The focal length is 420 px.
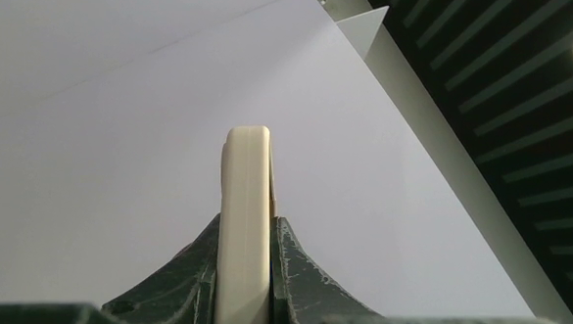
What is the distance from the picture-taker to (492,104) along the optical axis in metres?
2.643

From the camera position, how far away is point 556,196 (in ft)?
8.124

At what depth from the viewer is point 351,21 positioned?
118.5cm

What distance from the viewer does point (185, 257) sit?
0.100m

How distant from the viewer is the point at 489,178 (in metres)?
2.830

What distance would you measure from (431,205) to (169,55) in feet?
2.108

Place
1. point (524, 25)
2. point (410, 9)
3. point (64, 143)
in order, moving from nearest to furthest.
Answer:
1. point (64, 143)
2. point (524, 25)
3. point (410, 9)

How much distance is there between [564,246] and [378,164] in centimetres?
227.4

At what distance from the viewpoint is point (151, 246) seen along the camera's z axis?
784mm

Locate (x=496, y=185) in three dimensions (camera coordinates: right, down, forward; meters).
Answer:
(1.377, 0.154, 2.794)

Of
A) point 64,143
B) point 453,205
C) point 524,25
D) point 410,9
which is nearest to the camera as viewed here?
point 64,143

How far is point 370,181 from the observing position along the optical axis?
88.2cm

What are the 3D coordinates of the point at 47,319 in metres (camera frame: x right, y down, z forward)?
(-0.019, 0.012, 0.032)

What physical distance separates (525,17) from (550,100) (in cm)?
46.7

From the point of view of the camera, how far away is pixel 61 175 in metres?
0.798

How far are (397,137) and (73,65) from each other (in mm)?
678

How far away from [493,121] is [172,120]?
2.375 metres

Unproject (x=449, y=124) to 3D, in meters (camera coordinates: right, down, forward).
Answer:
(1.103, -0.254, 2.880)

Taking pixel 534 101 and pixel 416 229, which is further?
pixel 534 101

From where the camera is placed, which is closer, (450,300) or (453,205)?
(450,300)

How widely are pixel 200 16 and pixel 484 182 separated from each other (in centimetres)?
246.4

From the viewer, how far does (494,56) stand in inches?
96.69

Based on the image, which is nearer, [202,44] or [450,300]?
[450,300]
